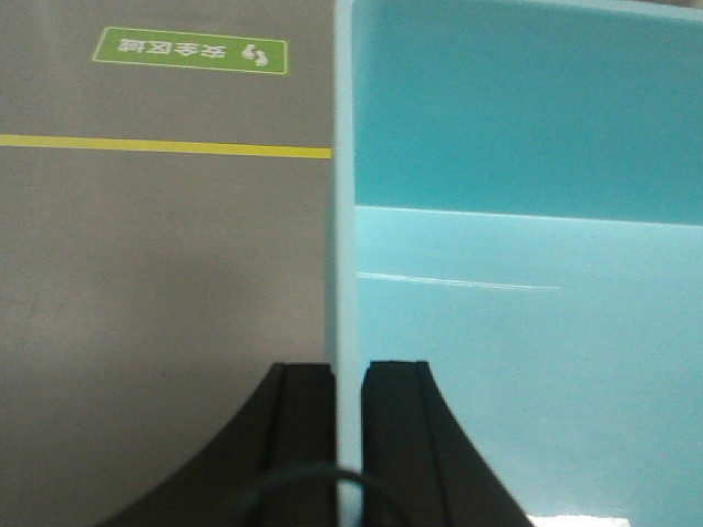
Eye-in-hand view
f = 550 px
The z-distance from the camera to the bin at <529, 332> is 262mm.
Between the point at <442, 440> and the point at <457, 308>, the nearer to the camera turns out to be the point at <442, 440>.
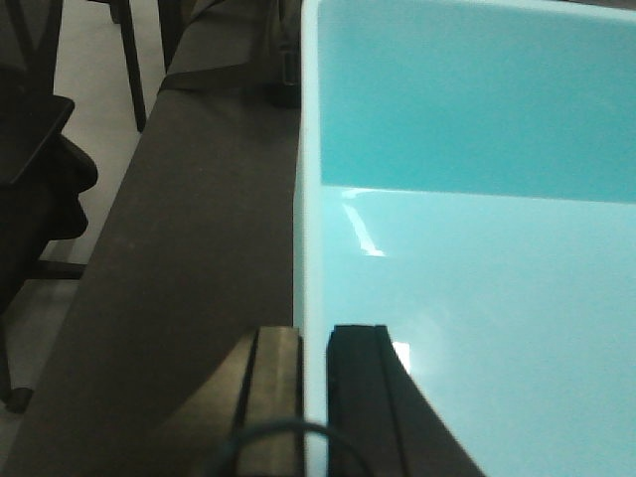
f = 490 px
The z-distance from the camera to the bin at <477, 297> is 223mm.
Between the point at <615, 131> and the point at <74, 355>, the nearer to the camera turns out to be the point at <615, 131>.
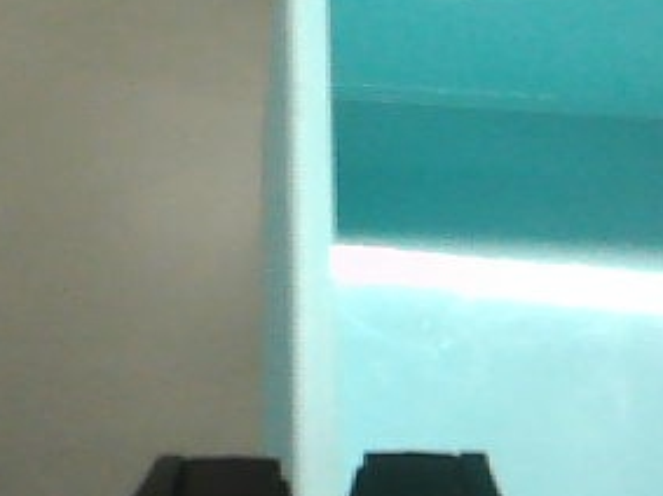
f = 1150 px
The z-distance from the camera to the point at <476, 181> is 330mm.
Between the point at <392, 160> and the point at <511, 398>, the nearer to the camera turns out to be the point at <511, 398>.
